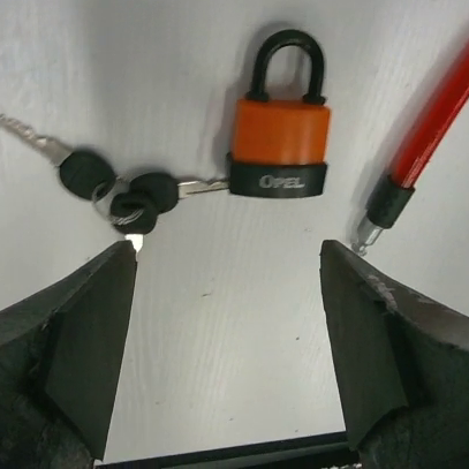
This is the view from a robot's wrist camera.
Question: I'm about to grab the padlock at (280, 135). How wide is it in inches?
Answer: 1.6 in

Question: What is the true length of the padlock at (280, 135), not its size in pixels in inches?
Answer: 2.8 in

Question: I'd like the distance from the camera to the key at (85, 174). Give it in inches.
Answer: 7.7 in

